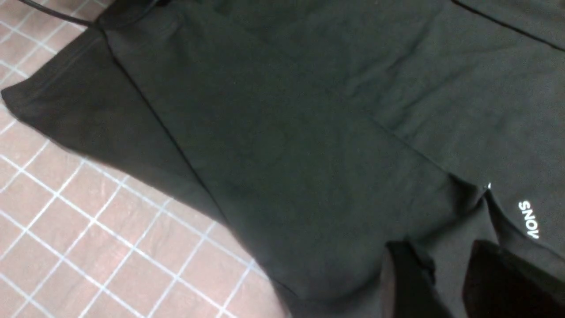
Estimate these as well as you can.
| the spot at (428, 139) camera range (centimetres) | 37.6 |
| the spot at (309, 173) distance from viewpoint (centimetres) | 36.8 |
| pixel of the lettering | (529, 219) |
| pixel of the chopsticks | no chopsticks in view |
